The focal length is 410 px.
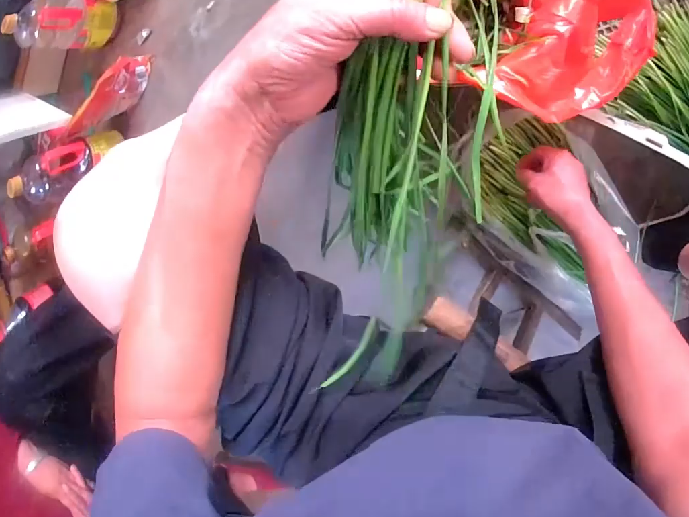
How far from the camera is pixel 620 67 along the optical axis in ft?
1.021

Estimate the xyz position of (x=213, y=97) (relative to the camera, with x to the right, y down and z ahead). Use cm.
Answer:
(-7.0, -8.2, 19.3)

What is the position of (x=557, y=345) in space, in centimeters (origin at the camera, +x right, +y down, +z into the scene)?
(33.7, 13.6, 58.5)

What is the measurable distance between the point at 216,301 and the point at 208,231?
4.9 centimetres

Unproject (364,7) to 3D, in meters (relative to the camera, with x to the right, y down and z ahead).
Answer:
(0.002, -0.119, 0.170)

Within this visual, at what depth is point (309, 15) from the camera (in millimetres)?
170

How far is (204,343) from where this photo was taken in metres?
0.248

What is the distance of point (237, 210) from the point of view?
236 millimetres

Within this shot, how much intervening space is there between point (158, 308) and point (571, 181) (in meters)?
0.395

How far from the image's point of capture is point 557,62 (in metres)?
0.314

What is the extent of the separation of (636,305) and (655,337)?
0.112 ft

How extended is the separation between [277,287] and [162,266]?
128 millimetres

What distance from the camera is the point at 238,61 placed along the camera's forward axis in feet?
0.607

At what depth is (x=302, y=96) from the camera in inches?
8.40

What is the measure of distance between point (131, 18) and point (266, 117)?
0.729 m

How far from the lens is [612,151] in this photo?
0.503 meters

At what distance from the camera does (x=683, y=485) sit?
6.50 inches
